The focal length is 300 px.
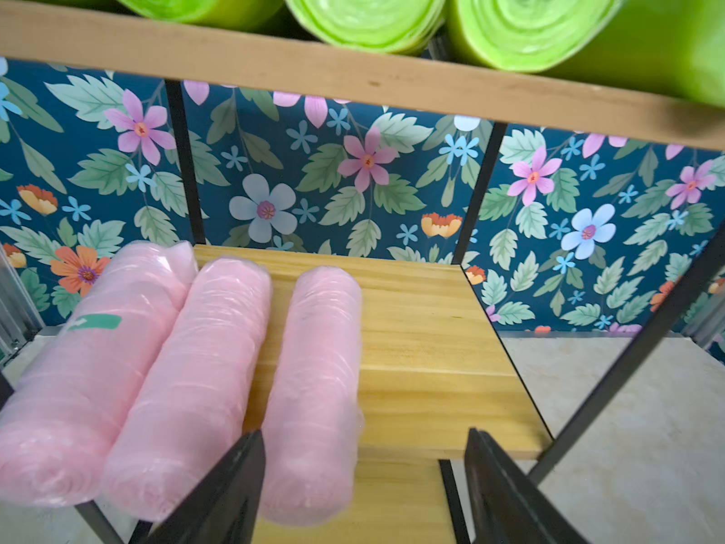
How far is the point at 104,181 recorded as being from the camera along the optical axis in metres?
0.373

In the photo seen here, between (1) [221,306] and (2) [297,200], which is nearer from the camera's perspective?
(1) [221,306]

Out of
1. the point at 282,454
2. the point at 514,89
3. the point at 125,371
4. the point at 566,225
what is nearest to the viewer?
the point at 514,89

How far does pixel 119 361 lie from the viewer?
14.7 centimetres

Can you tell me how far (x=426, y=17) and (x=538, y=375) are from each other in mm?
515

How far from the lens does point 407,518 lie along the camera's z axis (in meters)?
0.290

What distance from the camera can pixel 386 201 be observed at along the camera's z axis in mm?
425

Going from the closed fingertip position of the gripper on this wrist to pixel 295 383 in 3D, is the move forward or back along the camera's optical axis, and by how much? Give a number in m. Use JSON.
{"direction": "forward", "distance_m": 0.052}

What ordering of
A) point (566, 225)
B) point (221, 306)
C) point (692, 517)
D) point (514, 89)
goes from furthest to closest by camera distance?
point (566, 225) > point (692, 517) > point (221, 306) > point (514, 89)

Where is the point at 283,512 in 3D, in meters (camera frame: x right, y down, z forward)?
(-0.031, 0.089, 0.121)

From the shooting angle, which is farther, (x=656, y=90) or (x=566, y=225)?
(x=566, y=225)

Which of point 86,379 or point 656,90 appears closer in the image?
point 656,90

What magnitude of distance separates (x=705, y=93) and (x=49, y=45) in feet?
0.555

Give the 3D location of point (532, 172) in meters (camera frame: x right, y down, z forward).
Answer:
(0.241, -0.132, 0.425)

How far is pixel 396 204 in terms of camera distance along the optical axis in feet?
1.405

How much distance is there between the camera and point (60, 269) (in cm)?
42.4

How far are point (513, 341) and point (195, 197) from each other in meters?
0.518

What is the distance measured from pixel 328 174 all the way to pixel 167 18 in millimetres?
323

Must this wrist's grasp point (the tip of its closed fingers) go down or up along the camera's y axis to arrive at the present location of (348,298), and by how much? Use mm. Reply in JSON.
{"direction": "up", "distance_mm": 35}

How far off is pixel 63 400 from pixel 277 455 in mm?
89

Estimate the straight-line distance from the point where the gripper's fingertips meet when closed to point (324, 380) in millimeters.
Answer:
57

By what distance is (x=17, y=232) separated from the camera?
1.296ft

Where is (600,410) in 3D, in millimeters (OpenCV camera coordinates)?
(124, 68, 154)

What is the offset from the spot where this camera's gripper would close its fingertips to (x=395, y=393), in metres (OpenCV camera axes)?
(0.019, 0.025, 0.108)

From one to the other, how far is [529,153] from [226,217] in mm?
418

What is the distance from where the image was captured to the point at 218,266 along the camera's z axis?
0.210m

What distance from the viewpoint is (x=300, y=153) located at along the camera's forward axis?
1.252 feet
